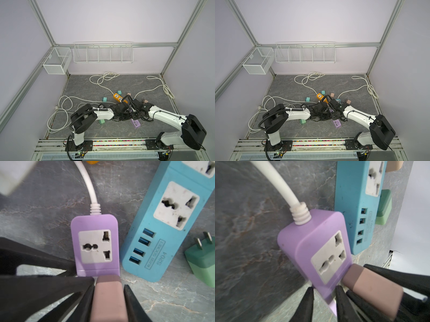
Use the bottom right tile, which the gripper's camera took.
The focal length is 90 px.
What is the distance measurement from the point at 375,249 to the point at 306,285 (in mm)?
229

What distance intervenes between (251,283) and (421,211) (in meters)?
0.545

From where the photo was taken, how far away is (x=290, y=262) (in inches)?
3.39

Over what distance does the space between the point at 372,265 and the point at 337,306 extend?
5.3cm

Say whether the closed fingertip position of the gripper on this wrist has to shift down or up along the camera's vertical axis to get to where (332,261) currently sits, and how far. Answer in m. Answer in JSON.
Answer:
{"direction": "up", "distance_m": 0.034}

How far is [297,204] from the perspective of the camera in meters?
0.062

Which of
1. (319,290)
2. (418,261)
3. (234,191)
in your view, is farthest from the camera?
(418,261)

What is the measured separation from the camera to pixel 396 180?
228mm

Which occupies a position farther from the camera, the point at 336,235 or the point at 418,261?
the point at 418,261

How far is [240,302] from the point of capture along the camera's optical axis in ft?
0.221

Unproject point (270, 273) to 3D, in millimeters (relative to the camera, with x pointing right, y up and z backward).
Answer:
(-44, -25, -76)

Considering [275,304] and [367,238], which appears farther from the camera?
[367,238]

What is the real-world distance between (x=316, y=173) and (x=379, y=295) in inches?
4.34

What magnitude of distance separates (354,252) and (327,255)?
4.3 centimetres

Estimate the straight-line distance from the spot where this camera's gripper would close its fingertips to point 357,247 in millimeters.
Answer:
59

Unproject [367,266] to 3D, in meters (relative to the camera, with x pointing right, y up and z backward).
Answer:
(0.049, -0.026, -0.099)

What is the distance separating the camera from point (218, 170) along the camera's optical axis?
4.5 cm

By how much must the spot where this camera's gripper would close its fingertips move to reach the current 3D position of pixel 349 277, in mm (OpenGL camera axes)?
(27, 17, 5)

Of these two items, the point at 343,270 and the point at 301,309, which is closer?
the point at 301,309

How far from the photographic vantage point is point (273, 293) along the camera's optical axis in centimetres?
8.3

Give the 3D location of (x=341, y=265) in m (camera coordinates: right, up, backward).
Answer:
(0.018, -0.022, -0.088)

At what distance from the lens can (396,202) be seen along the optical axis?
0.281 metres

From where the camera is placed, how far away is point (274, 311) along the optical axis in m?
0.088

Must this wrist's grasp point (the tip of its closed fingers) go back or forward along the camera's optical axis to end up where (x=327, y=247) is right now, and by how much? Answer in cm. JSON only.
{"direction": "back", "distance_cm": 2.7}

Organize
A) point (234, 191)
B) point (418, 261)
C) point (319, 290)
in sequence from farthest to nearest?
point (418, 261) → point (319, 290) → point (234, 191)

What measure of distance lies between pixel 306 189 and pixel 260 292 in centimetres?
9.0

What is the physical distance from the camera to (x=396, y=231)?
1.420 feet
